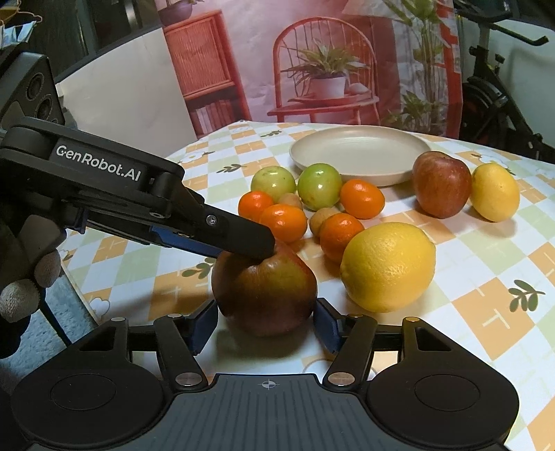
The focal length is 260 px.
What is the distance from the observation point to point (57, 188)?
79 millimetres

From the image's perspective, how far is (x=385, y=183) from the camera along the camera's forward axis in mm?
257

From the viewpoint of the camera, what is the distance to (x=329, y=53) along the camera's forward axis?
75.5cm

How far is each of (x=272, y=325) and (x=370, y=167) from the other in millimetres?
277

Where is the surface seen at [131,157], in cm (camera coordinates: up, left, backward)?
(3.0, 4.8, -8.0)

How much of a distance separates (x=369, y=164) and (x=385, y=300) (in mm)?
246

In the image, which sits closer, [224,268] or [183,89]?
[224,268]

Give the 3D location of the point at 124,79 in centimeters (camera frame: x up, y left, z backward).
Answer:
(79.6, 69.0, -93.7)

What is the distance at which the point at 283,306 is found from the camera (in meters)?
0.126

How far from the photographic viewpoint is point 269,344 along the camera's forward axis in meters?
0.170

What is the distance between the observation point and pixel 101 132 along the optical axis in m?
1.069

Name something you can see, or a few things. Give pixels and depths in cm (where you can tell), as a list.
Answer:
- big yellow citrus (388, 267): 13.8 cm
- dark red-brown apple (264, 291): 12.4 cm
- beige plate (357, 153): 35.8 cm
- small lemon (495, 191)

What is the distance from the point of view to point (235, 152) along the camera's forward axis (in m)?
0.474

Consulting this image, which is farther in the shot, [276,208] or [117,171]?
[276,208]

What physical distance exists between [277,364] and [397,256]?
0.102 metres

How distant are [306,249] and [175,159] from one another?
0.435 metres

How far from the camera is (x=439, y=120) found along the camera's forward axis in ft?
3.054

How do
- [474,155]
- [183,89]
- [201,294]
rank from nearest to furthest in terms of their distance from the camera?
[201,294] → [474,155] → [183,89]
